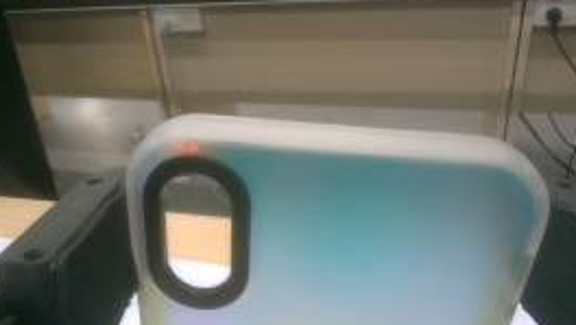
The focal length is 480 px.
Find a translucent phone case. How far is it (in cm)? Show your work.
Position in the image: (339, 280)
Edge pixels: (136, 267), (531, 267)
Apparent span = 531 - 136 = 395 px
True span ~ 6.8 cm
Depth = focal length * true span / apparent span = 480 * 6.8 / 395 = 8.3 cm
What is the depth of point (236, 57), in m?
1.635
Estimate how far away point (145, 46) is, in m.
1.702
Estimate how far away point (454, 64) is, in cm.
144.6
